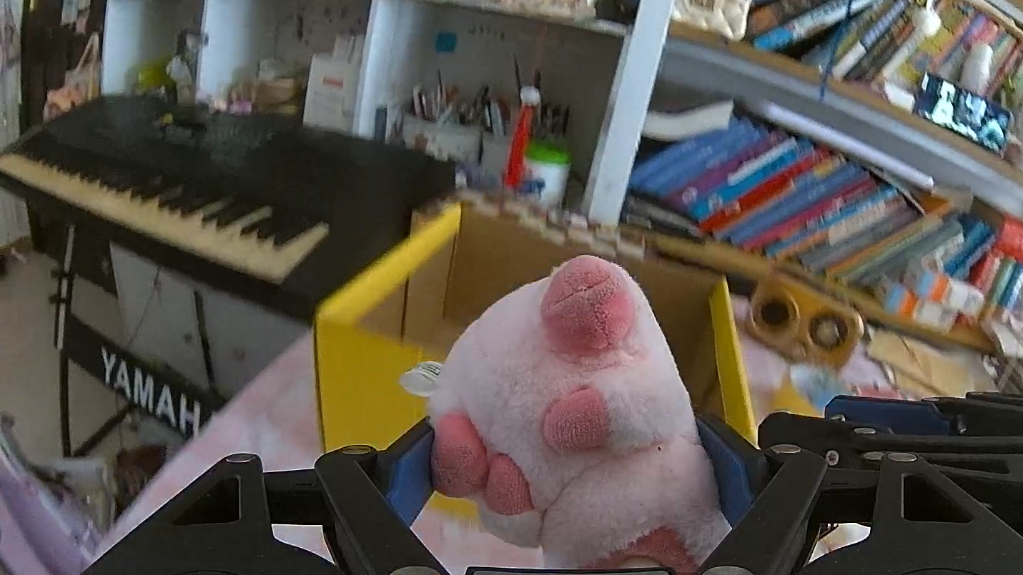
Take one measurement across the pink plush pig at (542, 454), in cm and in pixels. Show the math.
Actual span ≈ 6.2 cm
Edge pixels: (446, 494), (687, 395)
Apparent span = √((687 - 446)² + (494 - 395)²) = 261 px
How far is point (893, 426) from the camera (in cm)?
17.9
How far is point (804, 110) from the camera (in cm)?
77.8
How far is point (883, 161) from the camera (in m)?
0.67
